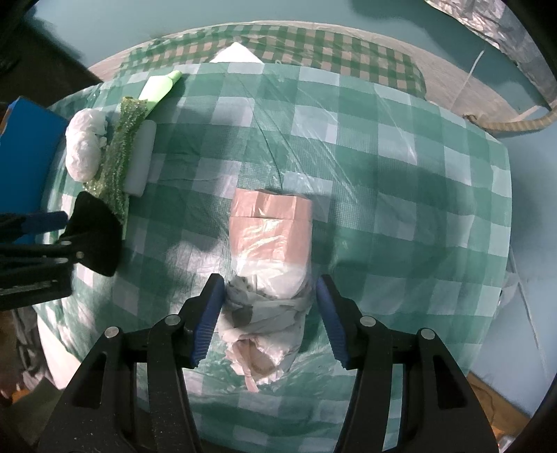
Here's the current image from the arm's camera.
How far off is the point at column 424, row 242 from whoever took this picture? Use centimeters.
Relative to the camera, the point at column 424, row 242 sits at a depth of 13.5 cm.
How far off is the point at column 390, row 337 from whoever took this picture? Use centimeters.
Relative to the camera, the point at column 390, row 337 sits at a depth of 6.2 cm.
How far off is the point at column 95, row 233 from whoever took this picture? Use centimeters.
Relative to the camera, the point at column 95, row 233 sits at a depth of 12.9 cm.
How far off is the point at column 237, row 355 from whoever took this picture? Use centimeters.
Relative to the camera, the point at column 237, row 355 sits at a depth of 9.5 cm.
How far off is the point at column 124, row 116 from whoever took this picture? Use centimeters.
Relative to the camera, the point at column 124, row 116 sits at a depth of 13.3 cm.
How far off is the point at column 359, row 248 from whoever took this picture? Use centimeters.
Relative to the camera, the point at column 359, row 248 sits at a depth of 14.1 cm.
